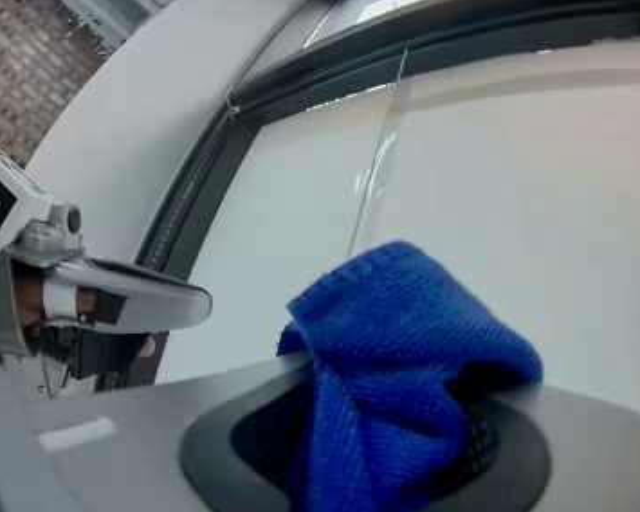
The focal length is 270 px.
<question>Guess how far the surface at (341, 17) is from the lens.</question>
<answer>891 millimetres</answer>
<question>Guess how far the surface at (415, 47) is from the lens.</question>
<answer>308 millimetres</answer>
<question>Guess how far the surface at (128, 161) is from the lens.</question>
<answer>519 millimetres</answer>
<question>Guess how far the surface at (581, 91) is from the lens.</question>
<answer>194 millimetres</answer>
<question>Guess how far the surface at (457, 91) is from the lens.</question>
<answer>312 millimetres</answer>
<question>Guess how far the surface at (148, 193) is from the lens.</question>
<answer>558 millimetres</answer>
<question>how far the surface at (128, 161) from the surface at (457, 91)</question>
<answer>642 millimetres</answer>
